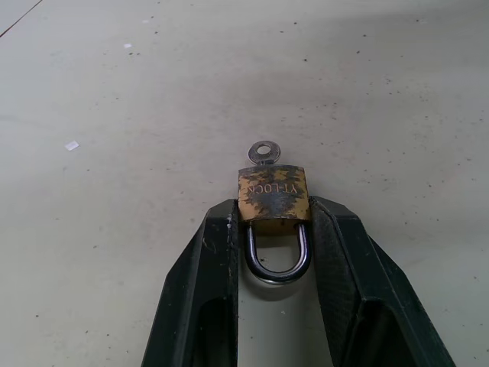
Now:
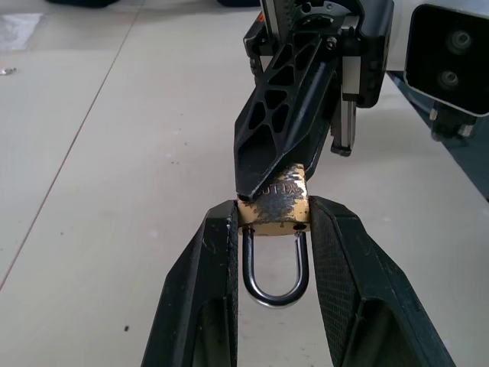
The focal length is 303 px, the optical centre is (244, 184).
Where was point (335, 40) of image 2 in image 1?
moved
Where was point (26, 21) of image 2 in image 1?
out of view
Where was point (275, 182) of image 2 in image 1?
moved
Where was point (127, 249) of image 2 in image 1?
[18, 171]
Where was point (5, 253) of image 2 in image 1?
out of view
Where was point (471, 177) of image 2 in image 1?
out of view
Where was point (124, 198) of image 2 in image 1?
[44, 99]
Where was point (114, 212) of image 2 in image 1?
[21, 117]
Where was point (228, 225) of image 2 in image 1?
on the gripper
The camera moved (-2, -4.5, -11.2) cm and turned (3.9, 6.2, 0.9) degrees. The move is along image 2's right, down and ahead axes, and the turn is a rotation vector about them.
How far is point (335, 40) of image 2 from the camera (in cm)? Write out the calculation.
In image 1: it moved, so can't triangulate
Depth by eye: about 11.8 cm
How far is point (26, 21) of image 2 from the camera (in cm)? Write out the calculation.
In image 1: out of view, so can't triangulate
Depth by eye: about 51.2 cm
